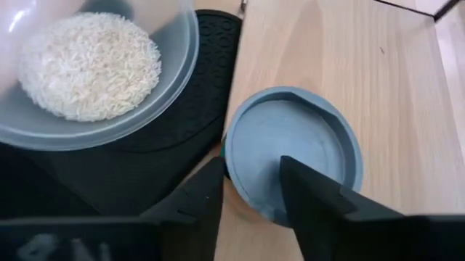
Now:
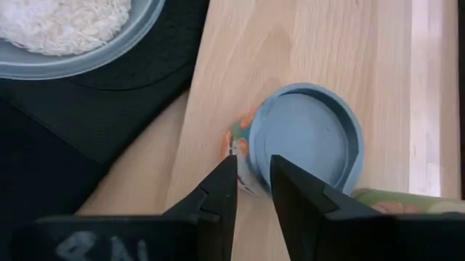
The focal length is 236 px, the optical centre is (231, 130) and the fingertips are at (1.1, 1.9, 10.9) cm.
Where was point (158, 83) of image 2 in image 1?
[186, 141]
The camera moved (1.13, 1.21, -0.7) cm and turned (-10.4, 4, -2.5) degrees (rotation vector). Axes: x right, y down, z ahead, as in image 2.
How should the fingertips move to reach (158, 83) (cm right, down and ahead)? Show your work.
In image 1: (186, 141)
Lens distortion: small, but the parallax is too slight for a reliable depth
Estimated depth ≈ 19.2 cm
Right of the camera = (x - centre x) * depth / focal length = (158 - 231) * 19.2 / 236 = -5.9 cm
Down from the camera = (y - centre y) * depth / focal length = (83 - 130) * 19.2 / 236 = -3.8 cm
From the fingertips = (right, down, depth) - fingertips = (-5.9, -3.8, 19.2) - (1.1, 1.9, 10.9) = (-7.0, -5.7, 8.3) cm
Would closing now pinch that exact spot? no
